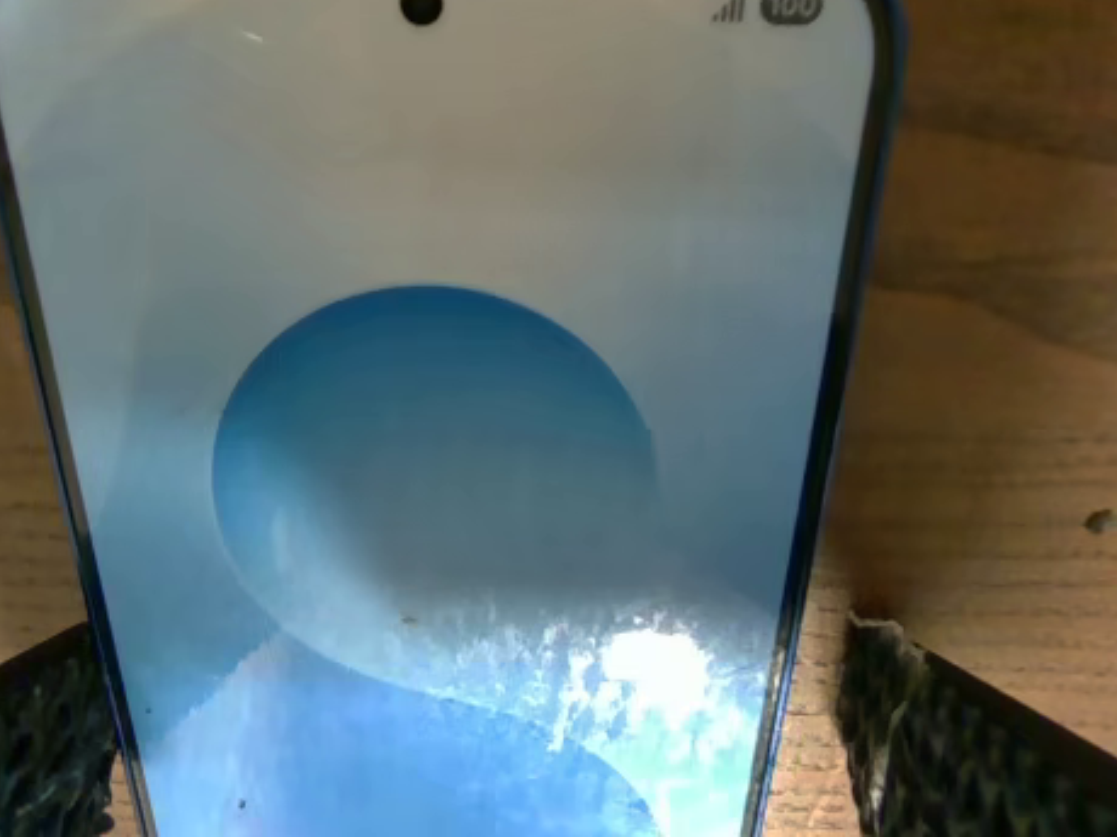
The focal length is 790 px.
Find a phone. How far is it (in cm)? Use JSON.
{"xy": [438, 207], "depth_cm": 6.9}
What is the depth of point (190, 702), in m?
0.087
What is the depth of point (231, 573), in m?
0.081
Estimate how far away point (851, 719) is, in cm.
9.8
